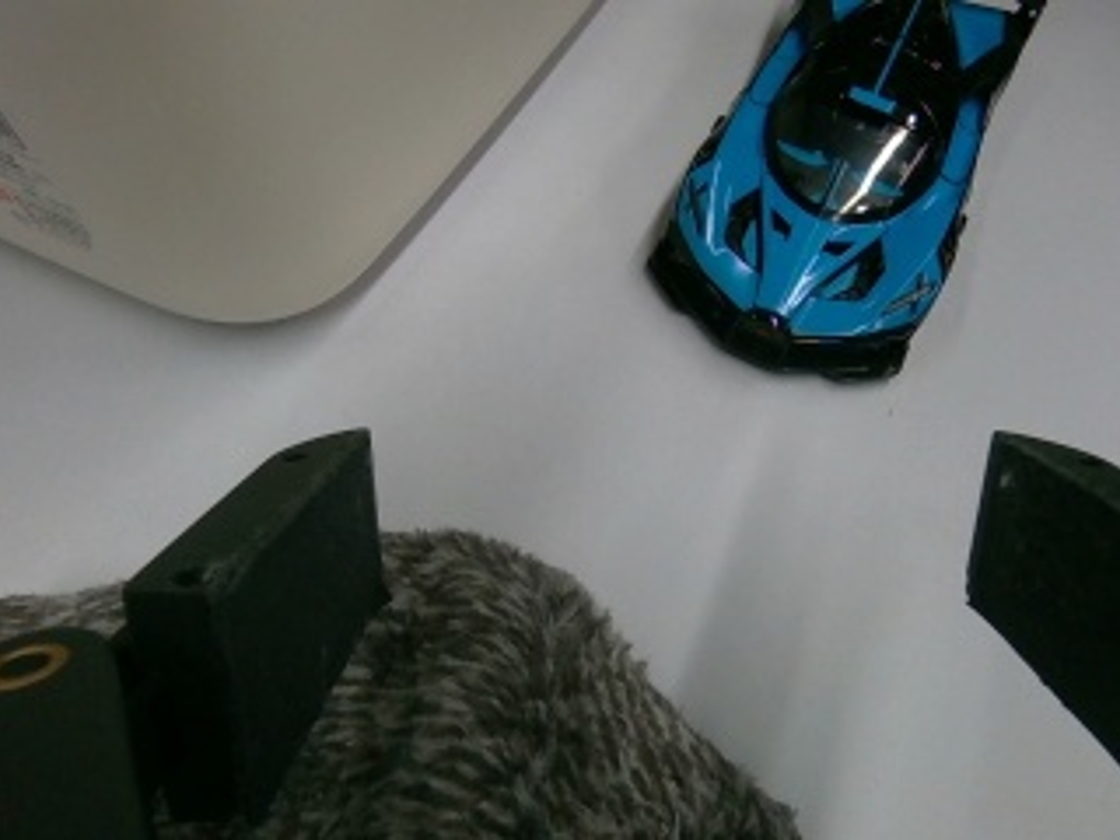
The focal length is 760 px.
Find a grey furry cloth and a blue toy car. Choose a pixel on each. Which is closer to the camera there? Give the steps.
Grey furry cloth: pixel (498, 733), depth ≈ 9.0 cm
Blue toy car: pixel (803, 257), depth ≈ 17.7 cm
Comparison: 9.0 < 17.7
Answer: grey furry cloth
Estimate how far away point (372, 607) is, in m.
0.092
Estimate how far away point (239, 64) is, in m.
0.110
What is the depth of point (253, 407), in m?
0.166
